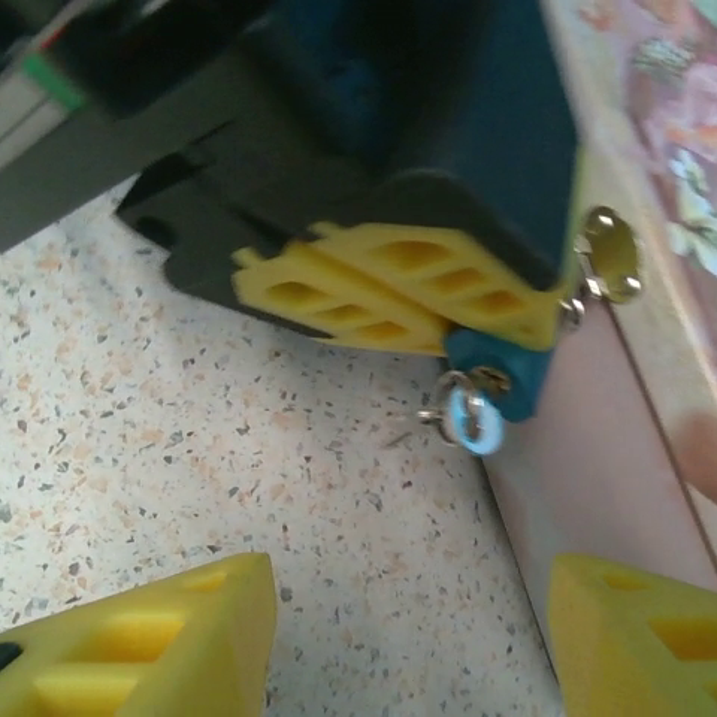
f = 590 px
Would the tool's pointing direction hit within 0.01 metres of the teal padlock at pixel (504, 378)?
Nope.

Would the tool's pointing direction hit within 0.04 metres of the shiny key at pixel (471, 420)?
Yep.

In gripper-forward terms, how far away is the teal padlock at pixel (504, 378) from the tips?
0.035 metres or so.

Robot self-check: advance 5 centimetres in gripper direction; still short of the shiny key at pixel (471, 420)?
Nope.

